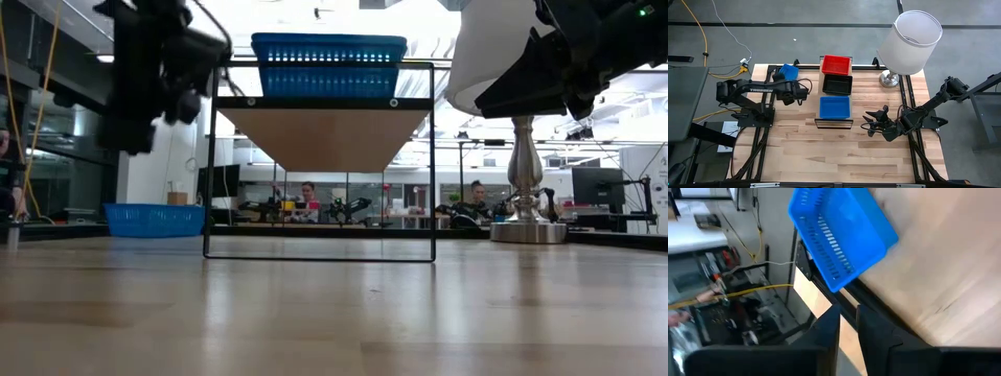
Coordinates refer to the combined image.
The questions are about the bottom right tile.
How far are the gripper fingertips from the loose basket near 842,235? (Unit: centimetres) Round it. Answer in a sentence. I estimate 20cm.
